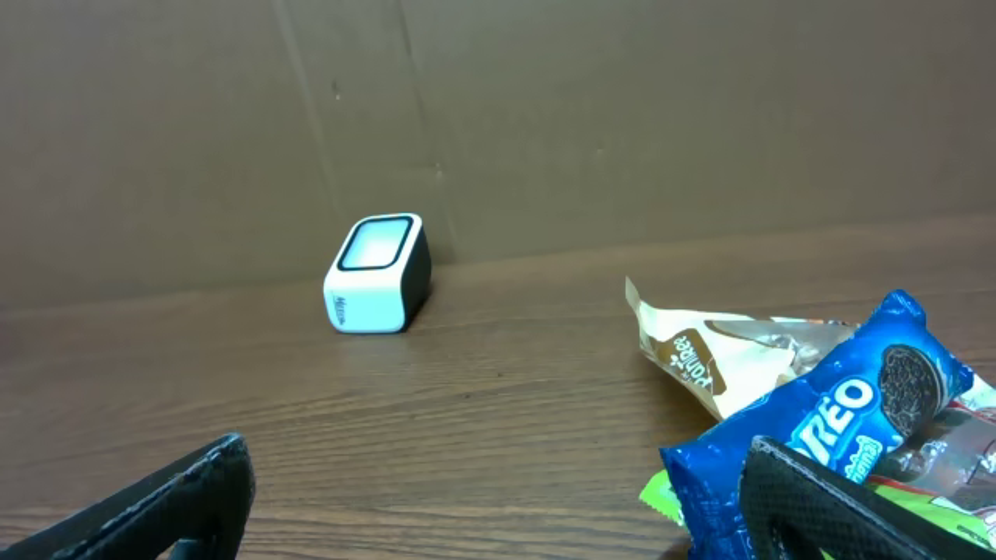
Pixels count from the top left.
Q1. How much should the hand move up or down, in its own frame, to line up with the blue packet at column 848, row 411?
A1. down 7.3 centimetres

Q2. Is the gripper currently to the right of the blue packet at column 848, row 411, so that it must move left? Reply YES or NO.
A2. NO

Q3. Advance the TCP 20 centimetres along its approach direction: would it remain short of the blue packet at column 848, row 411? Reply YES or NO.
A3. NO

